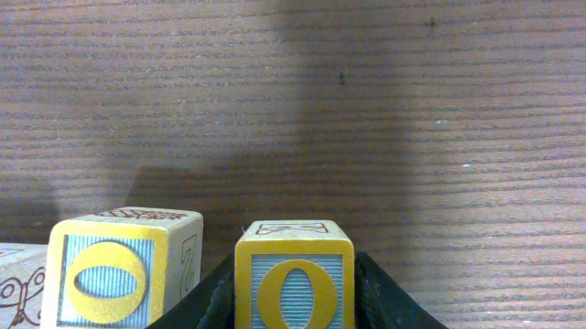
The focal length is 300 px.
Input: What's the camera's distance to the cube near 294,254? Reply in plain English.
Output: 7.5 cm.
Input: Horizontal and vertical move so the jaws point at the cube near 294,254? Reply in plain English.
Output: Move 0.1 cm right and 1.9 cm up to align with the cube near 294,254.
